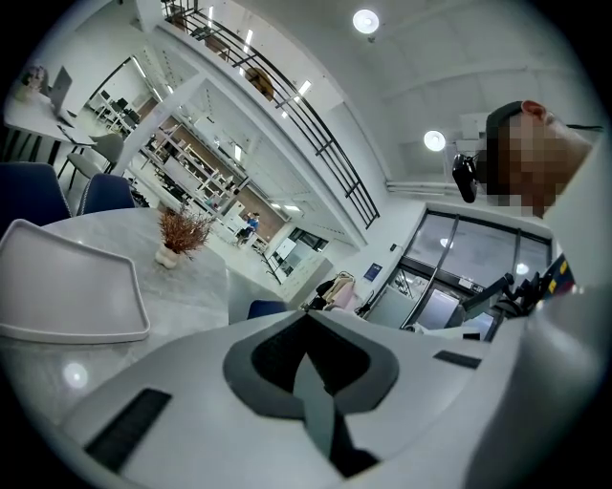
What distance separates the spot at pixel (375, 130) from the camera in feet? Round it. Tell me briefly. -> Around 11 feet.
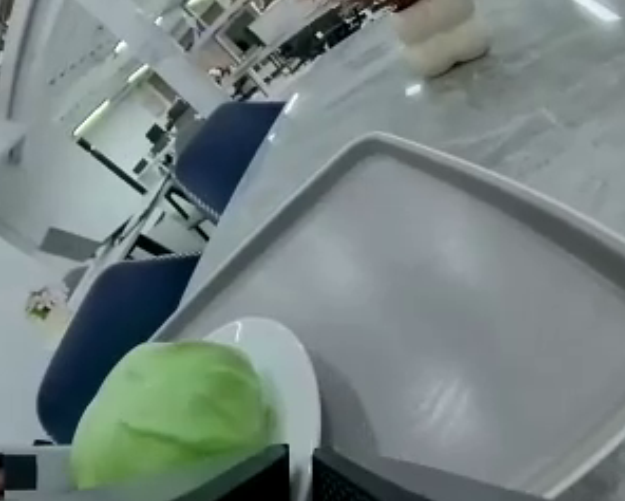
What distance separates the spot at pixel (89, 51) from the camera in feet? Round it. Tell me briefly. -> Around 12 feet.
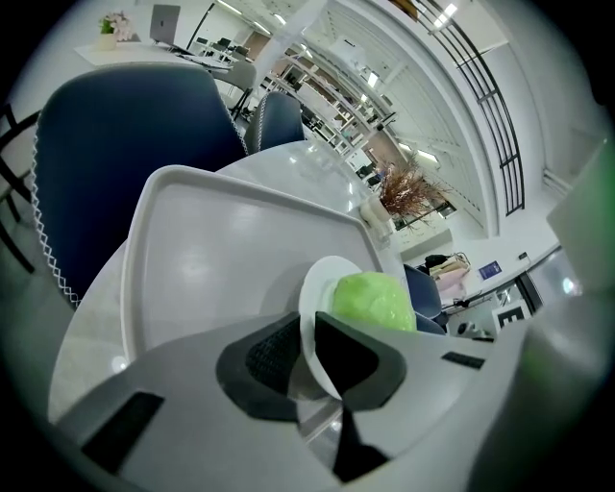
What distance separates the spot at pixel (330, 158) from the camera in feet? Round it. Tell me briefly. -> Around 2 feet.
